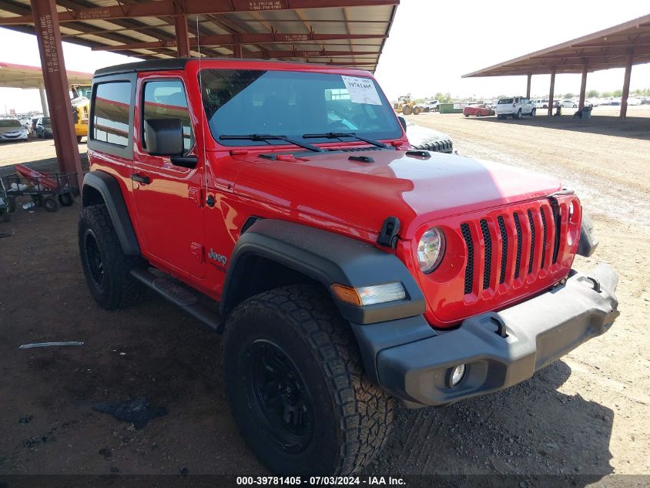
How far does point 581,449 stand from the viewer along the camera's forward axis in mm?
2605

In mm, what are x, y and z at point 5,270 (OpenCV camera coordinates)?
(-3765, 308, 5676)

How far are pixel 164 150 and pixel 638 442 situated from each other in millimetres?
3096

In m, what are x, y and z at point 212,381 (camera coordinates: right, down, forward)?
(-0.78, 0.94, 3.32)

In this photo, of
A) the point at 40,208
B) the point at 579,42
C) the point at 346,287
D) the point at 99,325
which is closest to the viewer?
the point at 346,287

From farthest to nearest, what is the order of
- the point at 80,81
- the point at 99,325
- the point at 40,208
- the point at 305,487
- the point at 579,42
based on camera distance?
the point at 80,81
the point at 579,42
the point at 40,208
the point at 99,325
the point at 305,487

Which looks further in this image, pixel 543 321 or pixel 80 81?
pixel 80 81

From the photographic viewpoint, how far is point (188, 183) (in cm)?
303

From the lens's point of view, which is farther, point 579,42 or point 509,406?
point 579,42

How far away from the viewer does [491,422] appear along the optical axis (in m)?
2.84

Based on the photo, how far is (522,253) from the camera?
236 cm

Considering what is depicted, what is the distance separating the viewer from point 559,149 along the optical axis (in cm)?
1585

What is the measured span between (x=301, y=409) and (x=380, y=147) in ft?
6.41

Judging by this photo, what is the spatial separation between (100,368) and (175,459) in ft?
4.08

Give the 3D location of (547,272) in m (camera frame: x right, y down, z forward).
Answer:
(1.17, 0.15, 2.55)

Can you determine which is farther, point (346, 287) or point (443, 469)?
point (443, 469)

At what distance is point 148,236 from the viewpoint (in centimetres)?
369

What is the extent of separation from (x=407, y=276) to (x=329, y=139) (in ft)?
5.29

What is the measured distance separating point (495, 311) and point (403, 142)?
1799mm

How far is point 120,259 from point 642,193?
29.7 feet

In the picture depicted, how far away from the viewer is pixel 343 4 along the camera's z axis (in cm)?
1083

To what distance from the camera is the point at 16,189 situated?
8714 millimetres

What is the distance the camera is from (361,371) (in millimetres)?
2006
